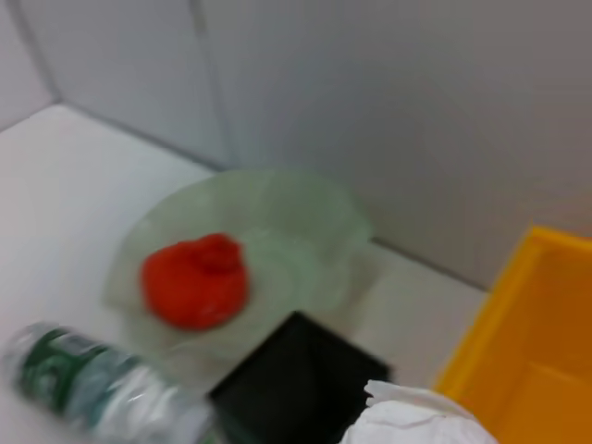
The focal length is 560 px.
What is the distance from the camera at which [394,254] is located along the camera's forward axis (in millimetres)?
507

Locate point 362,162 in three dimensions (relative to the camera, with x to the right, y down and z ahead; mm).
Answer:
(51, -52, 477)

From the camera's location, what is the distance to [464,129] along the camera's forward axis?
0.388 meters

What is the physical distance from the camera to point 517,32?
0.325 metres

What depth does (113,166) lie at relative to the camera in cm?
69.5

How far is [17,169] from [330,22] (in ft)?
1.646

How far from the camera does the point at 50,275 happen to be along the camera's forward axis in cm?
55.9

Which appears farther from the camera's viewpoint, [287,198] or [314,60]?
[287,198]

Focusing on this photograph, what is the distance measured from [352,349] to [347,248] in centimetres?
16.8

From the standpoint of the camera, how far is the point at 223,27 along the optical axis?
50.2 cm

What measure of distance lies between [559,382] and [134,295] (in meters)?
0.324

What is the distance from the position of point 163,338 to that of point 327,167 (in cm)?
20.7

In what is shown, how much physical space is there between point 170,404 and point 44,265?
0.879 ft

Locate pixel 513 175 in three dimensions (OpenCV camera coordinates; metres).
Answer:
(0.144, -0.033, 0.383)

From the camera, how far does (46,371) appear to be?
39.8 cm

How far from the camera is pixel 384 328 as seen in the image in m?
0.448

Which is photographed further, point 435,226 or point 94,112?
point 94,112

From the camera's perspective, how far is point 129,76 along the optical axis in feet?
2.212

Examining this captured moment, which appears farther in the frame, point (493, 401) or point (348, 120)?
point (348, 120)

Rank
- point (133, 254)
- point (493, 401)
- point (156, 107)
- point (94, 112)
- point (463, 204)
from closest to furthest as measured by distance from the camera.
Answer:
point (493, 401) < point (463, 204) < point (133, 254) < point (156, 107) < point (94, 112)

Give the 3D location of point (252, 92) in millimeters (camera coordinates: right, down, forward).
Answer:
(-47, -123, 527)

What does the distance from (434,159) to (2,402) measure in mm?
389

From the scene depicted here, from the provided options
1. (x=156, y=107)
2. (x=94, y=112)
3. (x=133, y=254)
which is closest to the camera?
(x=133, y=254)
